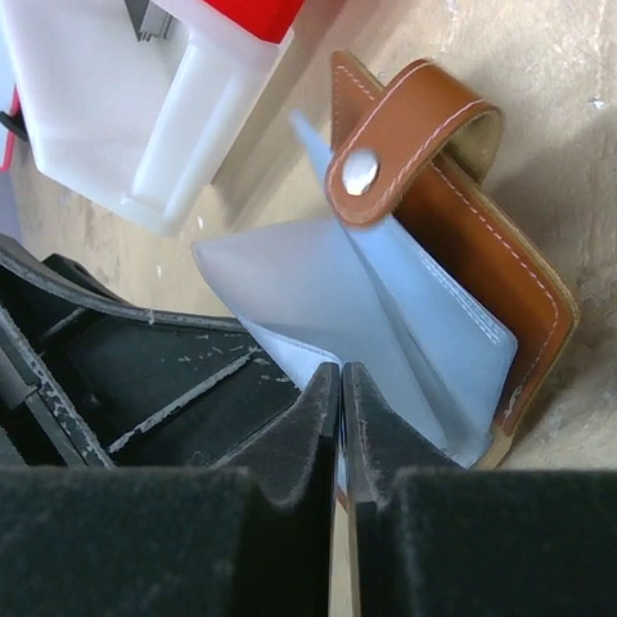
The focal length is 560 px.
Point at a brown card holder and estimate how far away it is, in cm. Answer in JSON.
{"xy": [422, 122], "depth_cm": 11.3}
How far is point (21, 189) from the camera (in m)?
0.664
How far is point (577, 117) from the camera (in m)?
0.140
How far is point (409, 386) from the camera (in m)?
0.147
